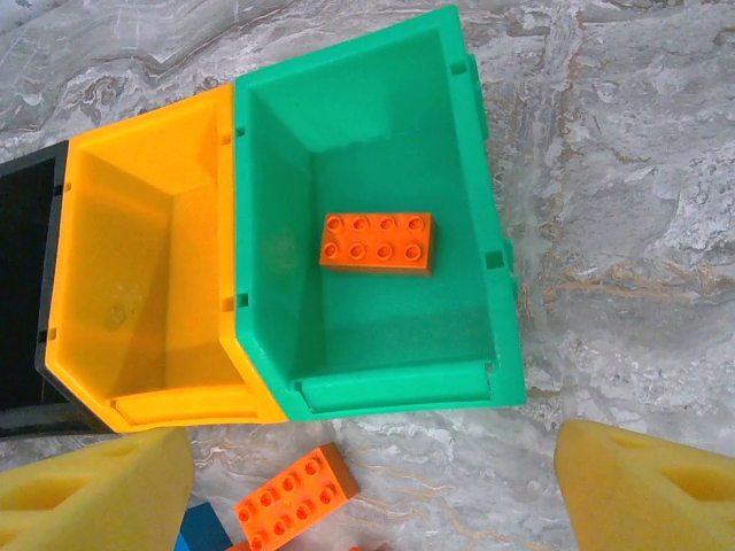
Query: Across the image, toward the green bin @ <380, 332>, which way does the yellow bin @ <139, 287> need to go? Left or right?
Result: right
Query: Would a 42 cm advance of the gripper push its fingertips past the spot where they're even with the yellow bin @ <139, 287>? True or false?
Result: true
